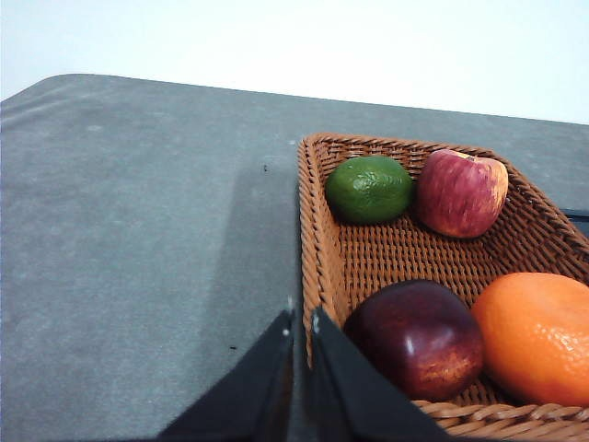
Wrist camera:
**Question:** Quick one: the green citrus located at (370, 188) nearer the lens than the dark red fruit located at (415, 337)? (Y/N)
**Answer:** N

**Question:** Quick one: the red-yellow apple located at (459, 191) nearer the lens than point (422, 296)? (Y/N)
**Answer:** N

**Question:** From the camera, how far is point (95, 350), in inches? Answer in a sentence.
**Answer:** The depth of point (95, 350) is 9.7 in.

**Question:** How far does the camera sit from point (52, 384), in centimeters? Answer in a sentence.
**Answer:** Point (52, 384) is at a depth of 22.4 cm.

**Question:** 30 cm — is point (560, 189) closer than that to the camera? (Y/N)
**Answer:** N

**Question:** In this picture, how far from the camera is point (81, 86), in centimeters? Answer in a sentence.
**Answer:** From the viewpoint of this photo, point (81, 86) is 63.8 cm away.

